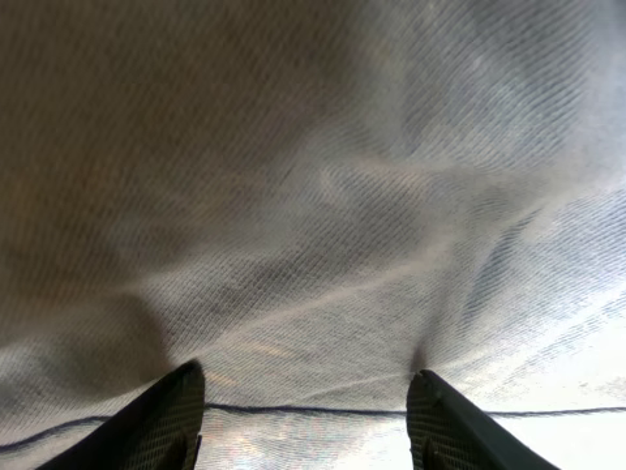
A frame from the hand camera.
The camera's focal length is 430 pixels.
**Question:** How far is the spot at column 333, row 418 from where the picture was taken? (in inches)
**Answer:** 4 inches

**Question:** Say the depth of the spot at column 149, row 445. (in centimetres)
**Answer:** 7 centimetres

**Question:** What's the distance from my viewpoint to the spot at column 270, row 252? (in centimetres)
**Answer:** 8 centimetres

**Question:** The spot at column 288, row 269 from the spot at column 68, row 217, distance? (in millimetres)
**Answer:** 38 millimetres

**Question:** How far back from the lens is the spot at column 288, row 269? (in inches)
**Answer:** 3 inches

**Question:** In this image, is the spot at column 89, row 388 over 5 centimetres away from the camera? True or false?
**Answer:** true

